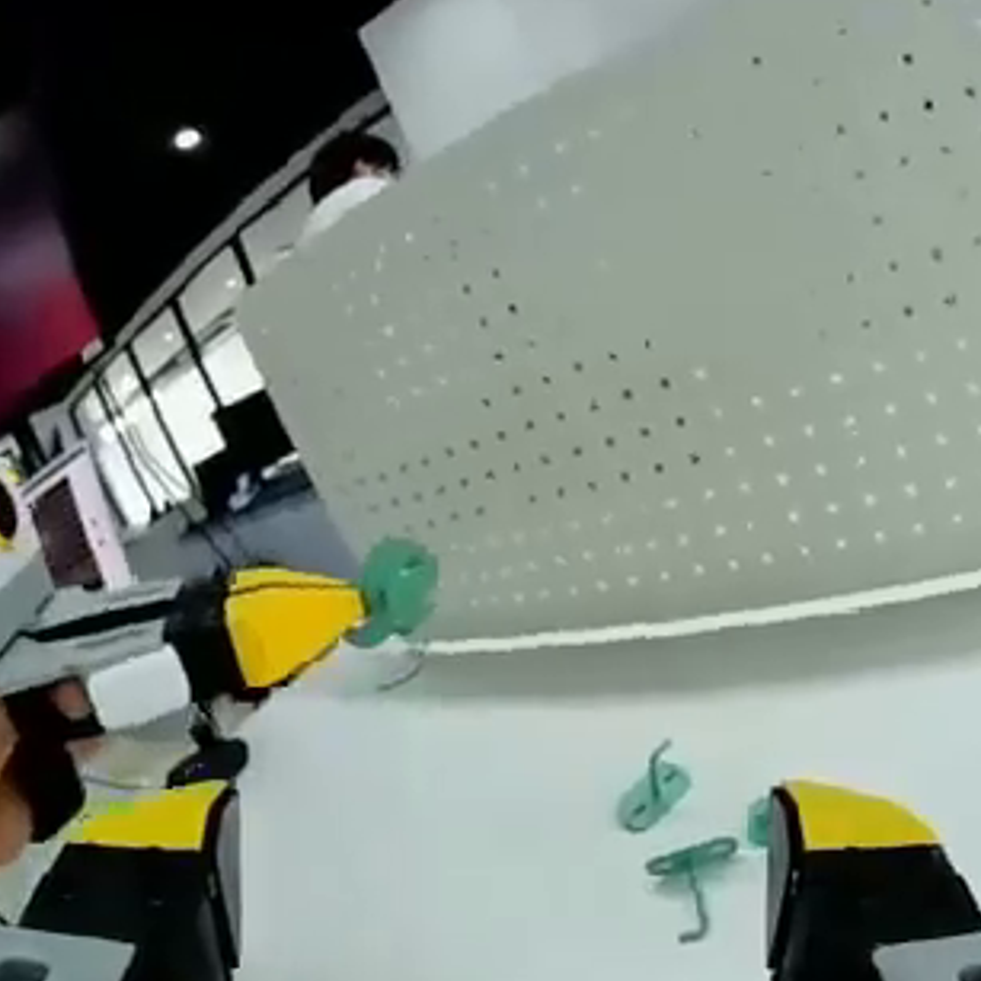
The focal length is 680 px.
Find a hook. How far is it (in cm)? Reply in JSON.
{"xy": [394, 586], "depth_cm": 23.1}
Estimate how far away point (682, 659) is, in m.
0.440
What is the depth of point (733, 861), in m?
0.264
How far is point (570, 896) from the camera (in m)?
0.287
